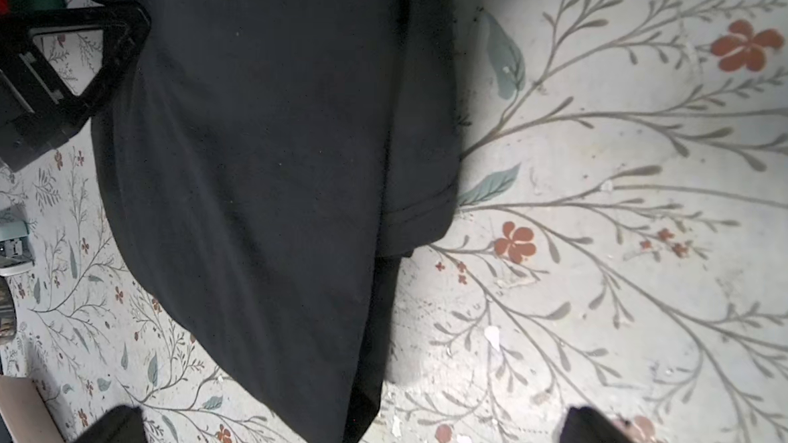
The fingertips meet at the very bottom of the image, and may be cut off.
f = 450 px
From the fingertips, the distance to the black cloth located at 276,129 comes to 14 cm.
